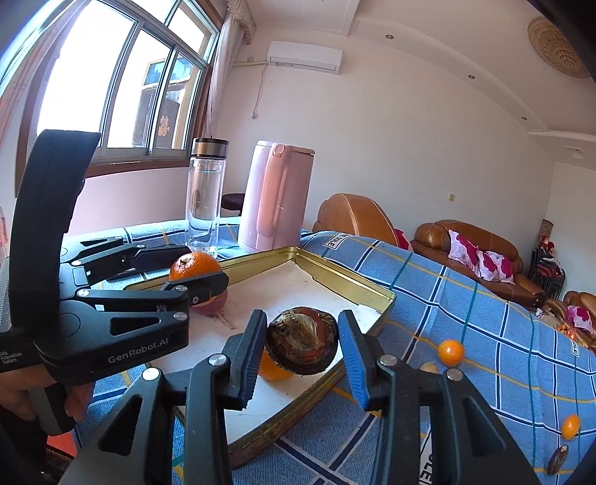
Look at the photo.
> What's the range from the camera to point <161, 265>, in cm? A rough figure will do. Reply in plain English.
Point <161, 265> has a depth from the camera of 16 centimeters.
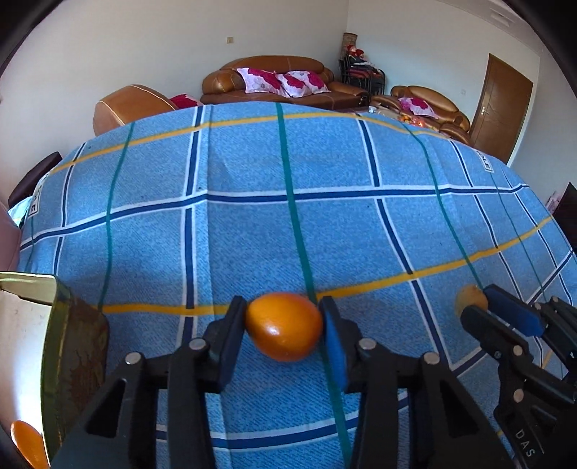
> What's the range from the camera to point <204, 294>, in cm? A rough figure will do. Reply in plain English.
Point <204, 294> has a depth from the camera of 13 centimeters.
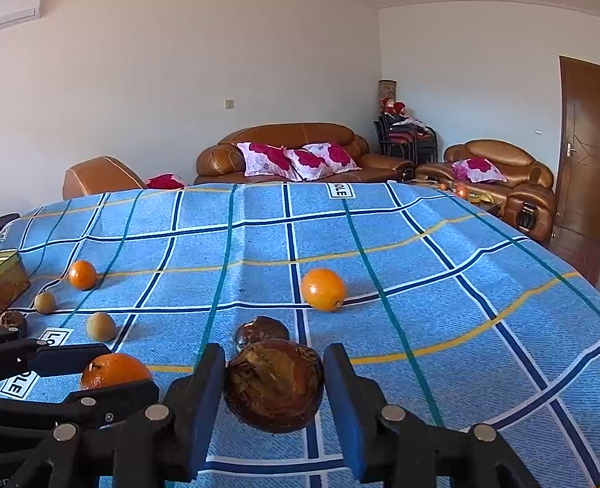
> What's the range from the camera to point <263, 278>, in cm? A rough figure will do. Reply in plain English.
Point <263, 278> has a depth from the camera of 32 centimeters.
